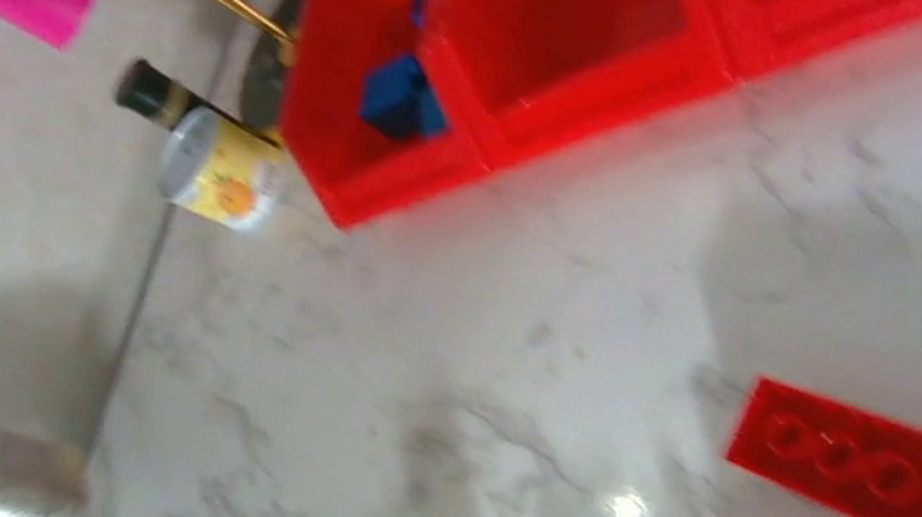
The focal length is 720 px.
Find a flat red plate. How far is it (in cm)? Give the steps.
Pixel: (850, 459)
Endpoints: (829, 507), (870, 414)
Size in the image = √((870 - 829)² + (507 - 414)²) = 102 px
True size ≈ 3.1 cm
Distance = focal length · true size / size in the image = 720 · 3.1 / 102 = 21.9 cm
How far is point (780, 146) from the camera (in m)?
0.287
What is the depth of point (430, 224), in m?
0.417
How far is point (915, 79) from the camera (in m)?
0.259
